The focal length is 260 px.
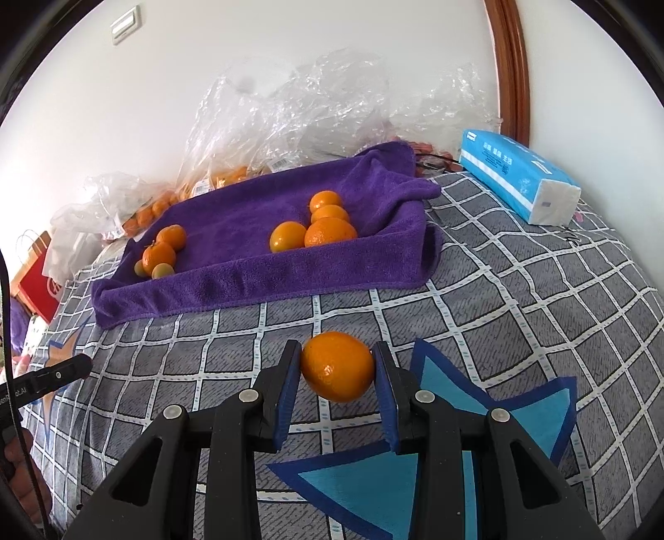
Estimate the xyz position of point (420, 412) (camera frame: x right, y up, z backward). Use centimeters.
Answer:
(2.6, -4.1, -7.0)

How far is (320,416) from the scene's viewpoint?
4.82 inches

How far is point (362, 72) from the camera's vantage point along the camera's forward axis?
0.239m

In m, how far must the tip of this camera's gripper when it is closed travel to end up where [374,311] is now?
0.052

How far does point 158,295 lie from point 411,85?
20.83 inches

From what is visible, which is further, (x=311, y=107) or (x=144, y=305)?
(x=311, y=107)

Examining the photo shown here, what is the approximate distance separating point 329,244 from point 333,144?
24.3 cm

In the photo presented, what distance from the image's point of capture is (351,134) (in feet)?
1.060

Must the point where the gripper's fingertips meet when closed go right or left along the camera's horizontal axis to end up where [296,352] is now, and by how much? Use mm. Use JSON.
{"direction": "left", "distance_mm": 18}

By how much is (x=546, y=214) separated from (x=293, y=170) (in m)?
0.318

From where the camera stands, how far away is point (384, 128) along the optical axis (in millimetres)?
316

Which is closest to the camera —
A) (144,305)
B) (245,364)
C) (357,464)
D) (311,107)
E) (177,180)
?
(357,464)

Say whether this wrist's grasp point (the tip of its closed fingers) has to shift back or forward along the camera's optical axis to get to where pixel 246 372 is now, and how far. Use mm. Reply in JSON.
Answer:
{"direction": "forward", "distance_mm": 22}

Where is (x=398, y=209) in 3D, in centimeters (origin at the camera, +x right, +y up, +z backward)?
(5.1, 6.1, -20.3)

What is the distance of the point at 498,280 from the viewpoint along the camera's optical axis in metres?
0.149

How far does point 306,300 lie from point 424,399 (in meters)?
0.129

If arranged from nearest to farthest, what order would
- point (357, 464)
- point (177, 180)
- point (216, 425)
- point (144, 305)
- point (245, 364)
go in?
point (216, 425) → point (357, 464) → point (245, 364) → point (144, 305) → point (177, 180)

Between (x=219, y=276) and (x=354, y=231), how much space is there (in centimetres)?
10.7

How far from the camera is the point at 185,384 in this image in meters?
0.146

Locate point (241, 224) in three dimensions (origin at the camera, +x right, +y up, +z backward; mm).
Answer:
(-117, 71, -294)

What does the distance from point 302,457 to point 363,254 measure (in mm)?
130

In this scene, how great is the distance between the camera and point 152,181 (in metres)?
0.449

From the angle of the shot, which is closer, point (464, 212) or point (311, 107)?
point (464, 212)

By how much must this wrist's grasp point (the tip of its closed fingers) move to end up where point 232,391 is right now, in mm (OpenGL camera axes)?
(-66, -31, -11)

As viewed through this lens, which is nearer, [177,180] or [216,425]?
[216,425]

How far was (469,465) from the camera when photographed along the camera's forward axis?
85 mm

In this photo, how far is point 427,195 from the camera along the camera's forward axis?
204mm
